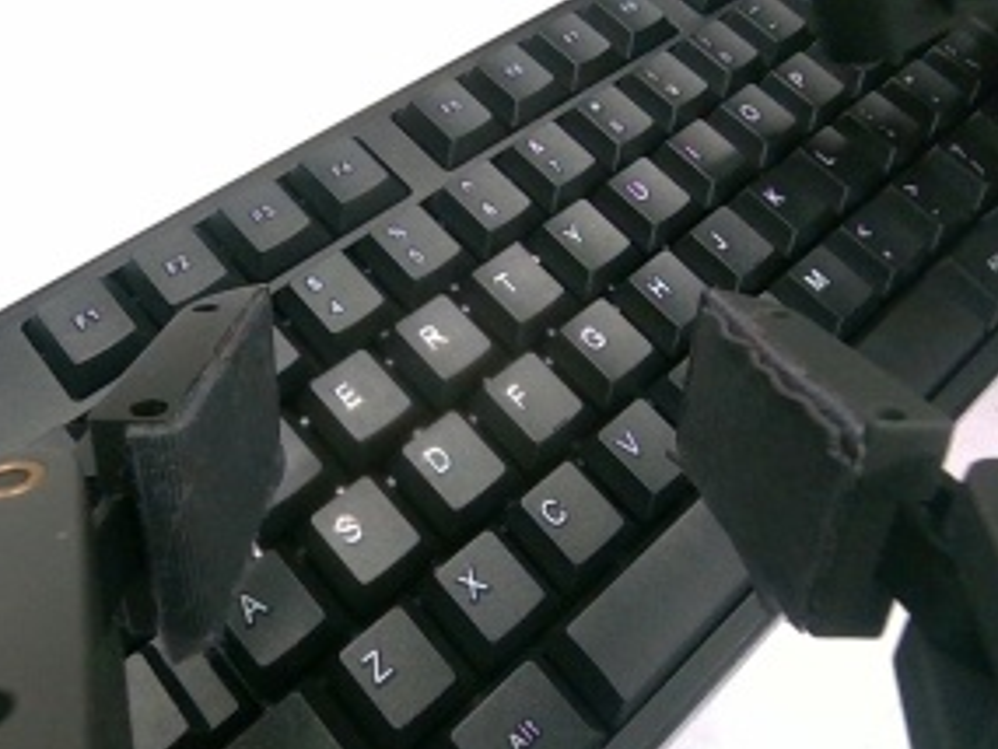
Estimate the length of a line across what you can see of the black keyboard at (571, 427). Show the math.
True span ≈ 13.0 cm
Opposite edges: (389, 98), (714, 683)
Span in pixels = √((714 − 389)² + (683 − 98)²) = 669 px
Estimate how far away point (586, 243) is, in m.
0.148
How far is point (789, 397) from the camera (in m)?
0.078
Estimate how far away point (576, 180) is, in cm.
15.5
